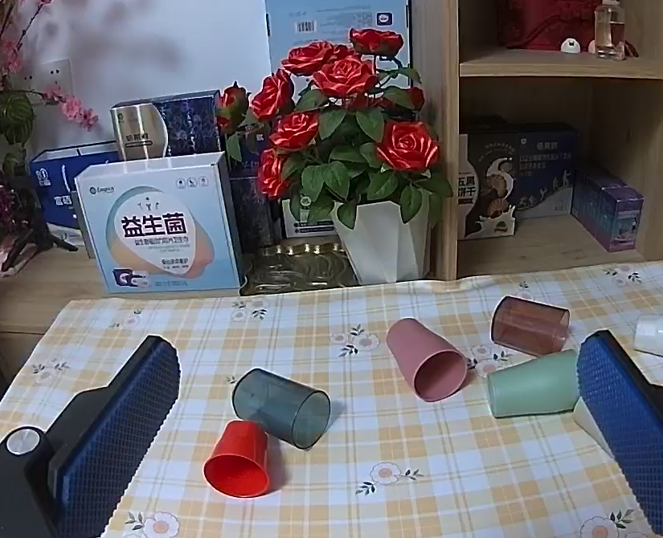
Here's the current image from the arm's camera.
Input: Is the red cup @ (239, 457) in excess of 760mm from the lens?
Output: no
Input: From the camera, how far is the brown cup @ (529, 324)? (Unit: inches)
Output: 23.9in
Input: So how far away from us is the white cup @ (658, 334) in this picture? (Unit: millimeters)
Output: 556mm
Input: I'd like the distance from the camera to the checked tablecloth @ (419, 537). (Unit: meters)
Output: 0.423m
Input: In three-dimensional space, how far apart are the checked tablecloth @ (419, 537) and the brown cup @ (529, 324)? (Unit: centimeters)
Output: 31.4cm
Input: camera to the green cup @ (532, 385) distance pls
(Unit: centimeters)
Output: 51.2cm
